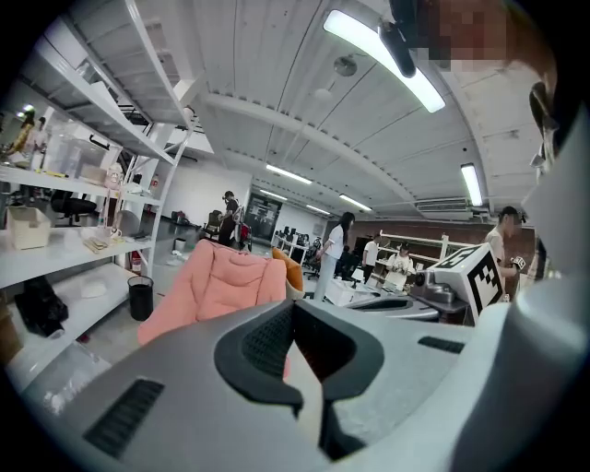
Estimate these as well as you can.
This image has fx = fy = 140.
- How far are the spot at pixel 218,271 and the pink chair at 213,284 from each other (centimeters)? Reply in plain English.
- distance from the spot at pixel 218,271 to the pink chair at 213,284 is roughly 9.1 cm
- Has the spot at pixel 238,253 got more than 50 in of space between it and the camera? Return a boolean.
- False
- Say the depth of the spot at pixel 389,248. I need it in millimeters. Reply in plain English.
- The distance between the lens and the spot at pixel 389,248 is 3894 mm.
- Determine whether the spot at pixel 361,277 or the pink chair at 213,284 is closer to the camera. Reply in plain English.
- Of the spot at pixel 361,277 and the pink chair at 213,284, nearest the camera position is the pink chair at 213,284.
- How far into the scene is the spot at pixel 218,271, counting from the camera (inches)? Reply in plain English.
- The z-distance from the camera to the spot at pixel 218,271 is 32.7 in.
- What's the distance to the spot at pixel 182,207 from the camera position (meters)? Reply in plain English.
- The spot at pixel 182,207 sits 4.092 m from the camera.
